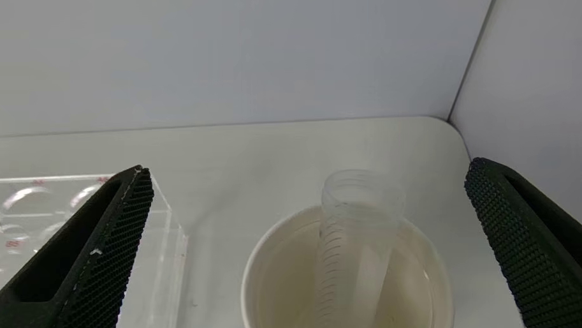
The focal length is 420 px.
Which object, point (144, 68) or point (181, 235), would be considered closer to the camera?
point (181, 235)

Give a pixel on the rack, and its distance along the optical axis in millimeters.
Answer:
(13, 256), 195 millimeters

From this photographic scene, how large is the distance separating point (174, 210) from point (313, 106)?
0.13 metres

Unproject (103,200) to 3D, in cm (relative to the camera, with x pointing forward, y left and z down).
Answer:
(10.4, 4.8, 0.9)

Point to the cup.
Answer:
[347,304]

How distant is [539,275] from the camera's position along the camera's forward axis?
9.1 cm

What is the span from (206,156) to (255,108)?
2.08 inches

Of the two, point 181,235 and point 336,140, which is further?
point 336,140

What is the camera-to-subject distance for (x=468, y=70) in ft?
0.97

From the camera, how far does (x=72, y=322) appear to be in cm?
7.3

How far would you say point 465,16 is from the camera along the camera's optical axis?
0.26 m

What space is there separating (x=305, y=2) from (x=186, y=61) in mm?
90

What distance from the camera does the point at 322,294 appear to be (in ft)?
0.57

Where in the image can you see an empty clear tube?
[356, 256]

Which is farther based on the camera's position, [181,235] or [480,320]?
[181,235]

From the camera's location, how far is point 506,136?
0.24m

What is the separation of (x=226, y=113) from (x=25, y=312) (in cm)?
26.4

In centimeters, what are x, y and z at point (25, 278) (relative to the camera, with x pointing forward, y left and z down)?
(7.9, 5.3, 2.3)

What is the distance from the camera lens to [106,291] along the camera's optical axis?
8.8 cm

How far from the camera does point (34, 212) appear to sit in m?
0.21
